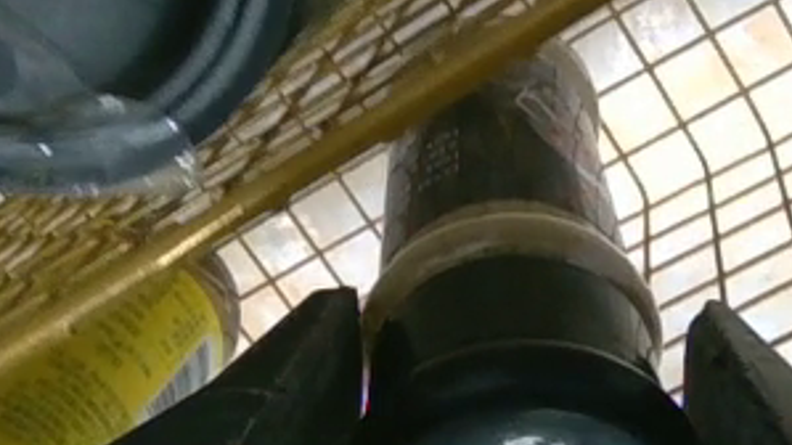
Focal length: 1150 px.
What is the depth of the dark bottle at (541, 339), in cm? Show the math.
Actual size ~ 3.6 cm
Opposite edges: (361, 392), (656, 306)
Size in pixels = sqrt((656 - 361)**2 + (392 - 306)**2) = 307 px
Depth = focal length * actual size / size in pixels = 1150 * 3.6 / 307 = 13.5 cm
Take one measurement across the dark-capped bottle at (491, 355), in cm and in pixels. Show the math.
Actual size ~ 3.6 cm
Opposite edges: (364, 394), (656, 307)
Size in pixels = sqrt((656 - 364)**2 + (394 - 307)**2) = 305 px
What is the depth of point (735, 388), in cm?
11.4
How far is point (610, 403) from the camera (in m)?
0.117
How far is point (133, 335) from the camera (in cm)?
20.4
